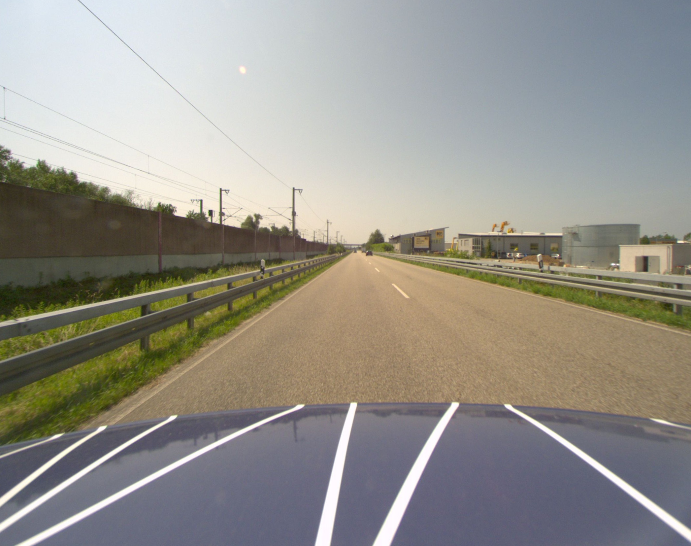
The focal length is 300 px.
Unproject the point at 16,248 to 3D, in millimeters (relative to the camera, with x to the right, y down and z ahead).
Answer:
(-9838, -759, 9264)

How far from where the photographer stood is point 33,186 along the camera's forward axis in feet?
159

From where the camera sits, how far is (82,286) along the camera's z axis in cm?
1141

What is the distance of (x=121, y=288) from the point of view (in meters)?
12.5

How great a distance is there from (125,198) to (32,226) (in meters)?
73.8

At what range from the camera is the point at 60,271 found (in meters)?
10.7

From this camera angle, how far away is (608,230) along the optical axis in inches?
1886

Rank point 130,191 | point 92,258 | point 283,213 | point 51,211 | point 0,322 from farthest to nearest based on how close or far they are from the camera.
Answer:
point 130,191, point 283,213, point 92,258, point 51,211, point 0,322

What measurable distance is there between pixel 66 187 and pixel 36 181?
4.45 metres

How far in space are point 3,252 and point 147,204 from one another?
231ft

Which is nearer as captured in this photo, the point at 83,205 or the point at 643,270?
the point at 83,205

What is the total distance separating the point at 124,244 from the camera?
44.1 feet

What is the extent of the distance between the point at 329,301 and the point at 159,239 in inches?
433

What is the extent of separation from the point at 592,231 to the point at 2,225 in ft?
216

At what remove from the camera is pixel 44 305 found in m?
9.30

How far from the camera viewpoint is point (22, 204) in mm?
9349

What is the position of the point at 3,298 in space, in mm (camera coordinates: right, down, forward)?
(-9547, 679, 8775)

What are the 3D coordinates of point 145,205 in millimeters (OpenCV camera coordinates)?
(-45421, -15379, 68819)

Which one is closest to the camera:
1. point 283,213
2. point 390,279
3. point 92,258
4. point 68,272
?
point 68,272

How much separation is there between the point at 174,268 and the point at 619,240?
62.5 metres

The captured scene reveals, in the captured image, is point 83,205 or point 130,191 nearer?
point 83,205

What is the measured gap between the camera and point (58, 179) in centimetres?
4494

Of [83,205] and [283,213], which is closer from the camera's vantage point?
[83,205]
